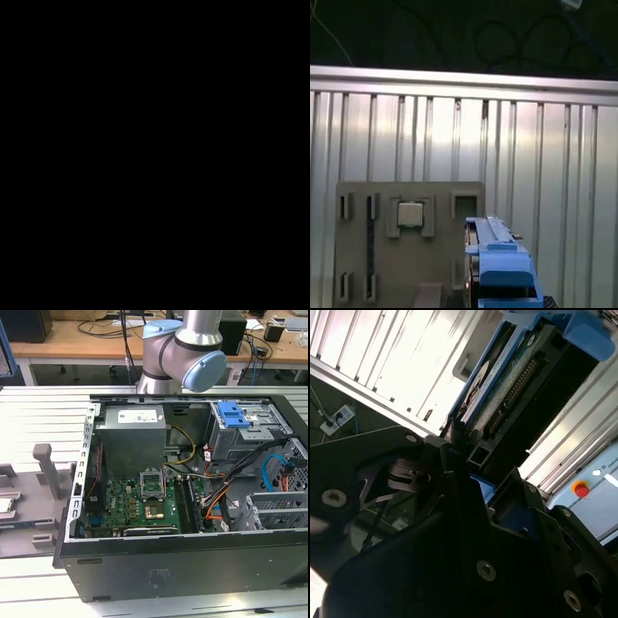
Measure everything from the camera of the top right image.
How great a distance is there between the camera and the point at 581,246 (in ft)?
1.760

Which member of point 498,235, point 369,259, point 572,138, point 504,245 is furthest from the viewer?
point 572,138

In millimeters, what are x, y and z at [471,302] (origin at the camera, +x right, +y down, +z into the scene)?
(2, 49, 122)

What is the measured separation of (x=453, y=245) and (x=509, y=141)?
0.166 metres

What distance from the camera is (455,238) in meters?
0.522

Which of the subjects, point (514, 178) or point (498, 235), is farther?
point (514, 178)

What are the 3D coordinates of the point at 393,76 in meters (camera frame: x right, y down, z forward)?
(-0.101, -0.110, 0.546)

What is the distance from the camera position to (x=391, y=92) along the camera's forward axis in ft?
1.793

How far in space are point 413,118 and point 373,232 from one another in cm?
17.0

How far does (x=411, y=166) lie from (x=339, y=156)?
0.102 metres

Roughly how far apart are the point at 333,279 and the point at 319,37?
1.109 metres

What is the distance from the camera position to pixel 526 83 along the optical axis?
549mm

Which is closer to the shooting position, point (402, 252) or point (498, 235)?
point (498, 235)

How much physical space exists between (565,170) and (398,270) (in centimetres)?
27.7

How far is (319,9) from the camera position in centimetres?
140.0

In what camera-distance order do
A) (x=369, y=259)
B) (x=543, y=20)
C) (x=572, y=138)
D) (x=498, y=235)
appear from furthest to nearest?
(x=543, y=20)
(x=572, y=138)
(x=369, y=259)
(x=498, y=235)

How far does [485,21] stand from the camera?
140.4 cm

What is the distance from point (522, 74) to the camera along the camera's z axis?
1.400m

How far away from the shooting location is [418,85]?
1.799 feet

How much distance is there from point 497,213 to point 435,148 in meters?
0.129

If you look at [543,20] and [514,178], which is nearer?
[514,178]

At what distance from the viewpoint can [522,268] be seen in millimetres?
120

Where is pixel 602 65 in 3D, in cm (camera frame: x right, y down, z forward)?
(51.9, -32.9, 141.0)
